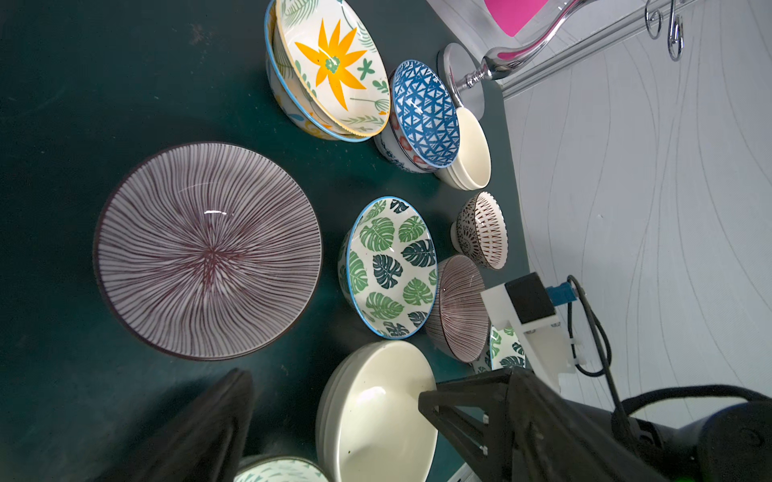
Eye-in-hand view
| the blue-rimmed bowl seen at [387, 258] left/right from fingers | 0.6 centimeters to the right |
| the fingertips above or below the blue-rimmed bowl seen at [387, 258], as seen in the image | below |
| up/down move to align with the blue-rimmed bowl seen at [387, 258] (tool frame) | 6.8 centimeters down |
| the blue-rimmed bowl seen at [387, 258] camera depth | 29.7 centimeters |
